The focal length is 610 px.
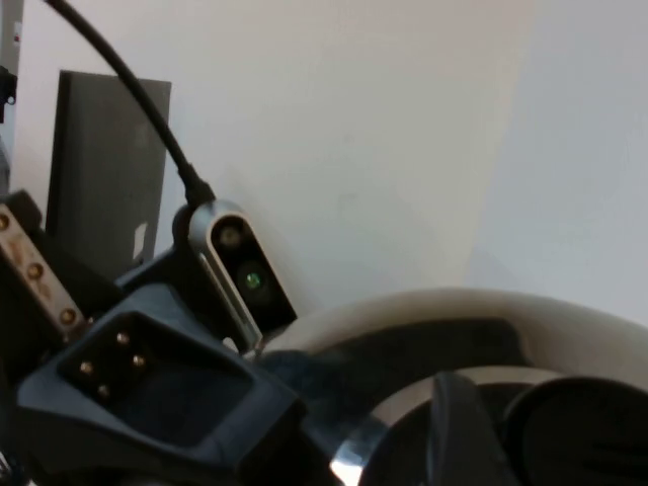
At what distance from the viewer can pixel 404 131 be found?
0.95 meters

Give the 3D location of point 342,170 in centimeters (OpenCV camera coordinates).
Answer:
(3.2, -13.5, 96.5)

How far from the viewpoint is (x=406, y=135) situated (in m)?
0.95

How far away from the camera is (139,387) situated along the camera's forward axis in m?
0.15

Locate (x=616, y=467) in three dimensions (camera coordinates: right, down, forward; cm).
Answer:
(5.8, 4.2, 12.2)

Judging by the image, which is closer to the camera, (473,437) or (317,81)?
(473,437)

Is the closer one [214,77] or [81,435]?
[81,435]

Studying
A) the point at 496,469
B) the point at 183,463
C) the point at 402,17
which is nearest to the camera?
the point at 496,469

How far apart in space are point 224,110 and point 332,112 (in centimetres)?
16.5

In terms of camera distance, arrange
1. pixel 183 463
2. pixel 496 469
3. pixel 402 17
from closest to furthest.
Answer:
pixel 496 469 → pixel 183 463 → pixel 402 17

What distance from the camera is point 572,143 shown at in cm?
86.1

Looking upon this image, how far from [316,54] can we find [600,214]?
18.01 inches

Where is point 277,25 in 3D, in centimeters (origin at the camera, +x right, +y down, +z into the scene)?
(-6.4, -33.5, 89.6)

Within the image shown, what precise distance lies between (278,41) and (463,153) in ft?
1.09

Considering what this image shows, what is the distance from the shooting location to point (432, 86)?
92.6 cm

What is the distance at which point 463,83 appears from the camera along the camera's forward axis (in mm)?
926

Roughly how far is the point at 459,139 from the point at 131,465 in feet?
2.94

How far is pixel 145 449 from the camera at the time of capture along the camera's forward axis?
134mm

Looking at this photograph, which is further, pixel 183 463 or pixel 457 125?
pixel 457 125

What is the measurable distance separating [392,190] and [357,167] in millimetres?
67

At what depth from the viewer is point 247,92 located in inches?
36.42

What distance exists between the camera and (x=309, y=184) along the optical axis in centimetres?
97.3
